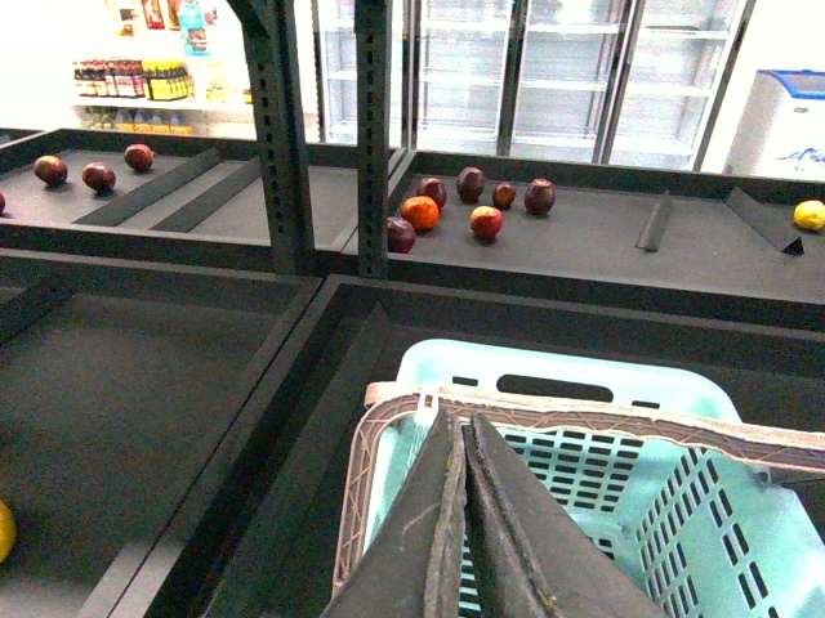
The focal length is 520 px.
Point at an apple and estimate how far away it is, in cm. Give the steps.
Location: (485, 219)
Edges: (487, 206), (487, 240)
Size in pixels = 240 - 206 = 34 px
Actual size ≈ 7.9 cm
Distance from the camera = focal length * actual size / size in pixels = 520 * 7.9 / 34 = 120.8 cm
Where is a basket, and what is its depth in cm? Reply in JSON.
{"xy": [719, 543], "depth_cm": 39.3}
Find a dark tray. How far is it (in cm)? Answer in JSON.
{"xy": [359, 327], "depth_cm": 87.5}
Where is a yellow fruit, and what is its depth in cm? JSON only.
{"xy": [808, 215], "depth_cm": 128.7}
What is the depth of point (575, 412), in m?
0.265
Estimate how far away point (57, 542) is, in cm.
52.6
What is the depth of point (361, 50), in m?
0.689
